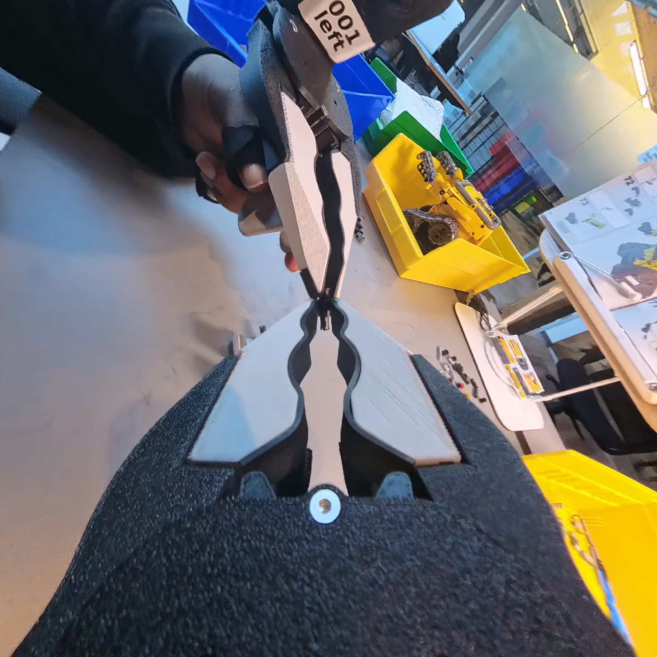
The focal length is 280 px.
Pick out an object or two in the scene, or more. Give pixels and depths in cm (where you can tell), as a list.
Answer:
- stand (579, 298): 37.6 cm
- yellow bin (462, 266): 43.7 cm
- white board (504, 401): 43.6 cm
- short black pin (324, 318)
- yellow tracked model (448, 209): 44.7 cm

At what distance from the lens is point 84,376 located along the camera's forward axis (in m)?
0.155

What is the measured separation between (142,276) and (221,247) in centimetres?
7.4

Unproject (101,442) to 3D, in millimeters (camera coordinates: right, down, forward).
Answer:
(-121, 61, 147)

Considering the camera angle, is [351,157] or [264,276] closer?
[351,157]

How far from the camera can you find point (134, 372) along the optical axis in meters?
0.170

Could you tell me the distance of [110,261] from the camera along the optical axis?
0.192 meters

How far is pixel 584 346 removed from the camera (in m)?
3.249

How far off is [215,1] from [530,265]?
4.478m

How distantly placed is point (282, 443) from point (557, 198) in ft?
17.482

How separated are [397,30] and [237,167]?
4.70 inches

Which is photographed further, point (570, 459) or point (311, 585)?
point (570, 459)

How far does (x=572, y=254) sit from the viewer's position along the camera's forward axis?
38.3cm

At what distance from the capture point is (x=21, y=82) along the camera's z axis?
221 mm

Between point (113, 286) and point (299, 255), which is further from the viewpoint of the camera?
point (113, 286)

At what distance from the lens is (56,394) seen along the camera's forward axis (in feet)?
0.477

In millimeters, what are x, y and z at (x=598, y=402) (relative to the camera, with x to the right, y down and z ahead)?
(1693, 464, 1727)

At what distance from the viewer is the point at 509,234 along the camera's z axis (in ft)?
14.177
